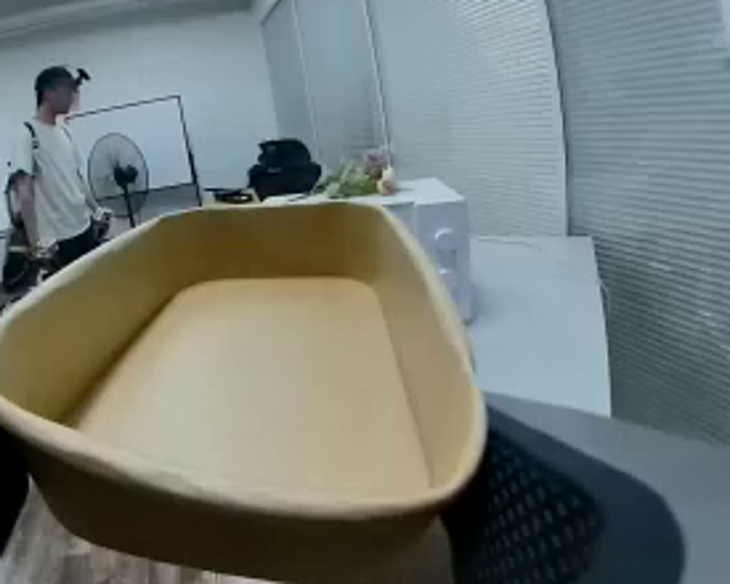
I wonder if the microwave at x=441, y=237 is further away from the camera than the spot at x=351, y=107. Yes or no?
No.
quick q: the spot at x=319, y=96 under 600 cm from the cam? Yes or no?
Yes.
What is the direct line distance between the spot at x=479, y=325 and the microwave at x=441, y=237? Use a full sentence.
Between the spot at x=479, y=325 and the microwave at x=441, y=237, the distance is 220 mm.
